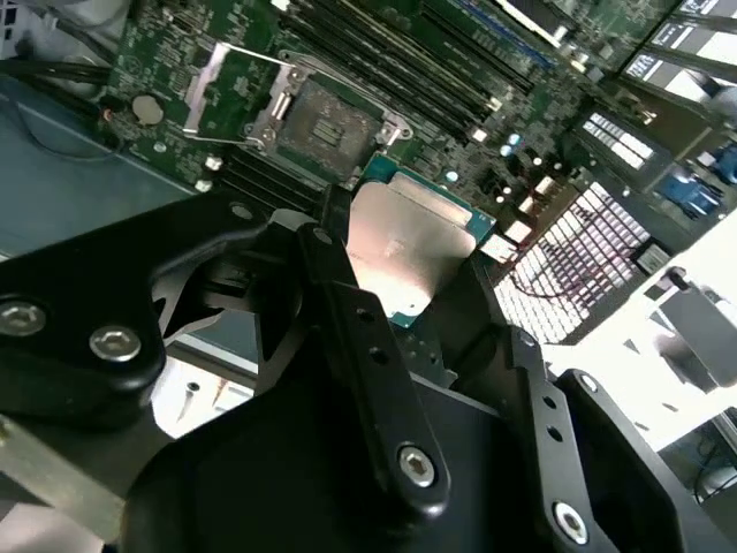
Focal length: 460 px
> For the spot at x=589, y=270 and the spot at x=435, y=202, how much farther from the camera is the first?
116 millimeters
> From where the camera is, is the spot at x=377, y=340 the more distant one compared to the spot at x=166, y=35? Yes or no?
no
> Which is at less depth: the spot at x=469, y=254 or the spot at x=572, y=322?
the spot at x=469, y=254
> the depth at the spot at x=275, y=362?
97 millimeters
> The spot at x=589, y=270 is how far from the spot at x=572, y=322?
34 millimeters
